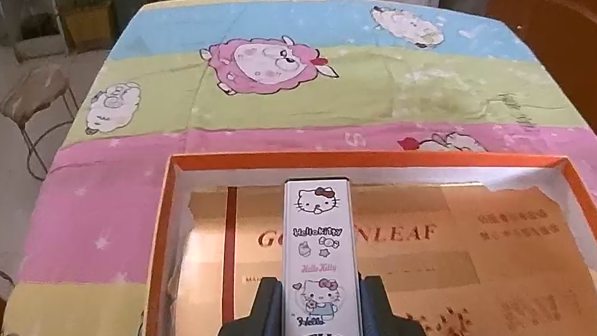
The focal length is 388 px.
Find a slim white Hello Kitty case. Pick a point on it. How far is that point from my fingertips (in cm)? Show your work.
Where the fingertips would meet: at (322, 289), depth: about 13.1 cm
Slim white Hello Kitty case: at (324, 284), depth: about 11.8 cm
Forward = object depth - fingertip depth = 11.8 - 13.1 = -1.3 cm
Right of the fingertips: about 0.1 cm
Down from the fingertips: about -0.5 cm
Total distance = sqrt(forward^2 + right^2 + down^2) = sqrt((-1.3)^2 + 0.1^2 + (-0.5)^2) = 1.4 cm
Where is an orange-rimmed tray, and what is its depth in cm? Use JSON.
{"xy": [567, 169], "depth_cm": 27.0}
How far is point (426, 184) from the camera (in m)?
0.274
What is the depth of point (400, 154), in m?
0.253
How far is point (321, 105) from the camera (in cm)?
32.8
